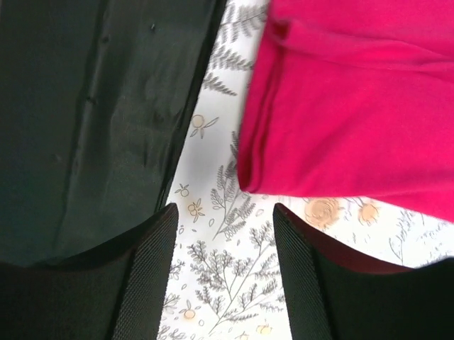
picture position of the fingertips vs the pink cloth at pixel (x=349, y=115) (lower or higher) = Lower.
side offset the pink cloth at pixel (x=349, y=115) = Right 8.5 cm.
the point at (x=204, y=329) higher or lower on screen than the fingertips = Lower.
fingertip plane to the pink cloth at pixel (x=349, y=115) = 7.2 cm.
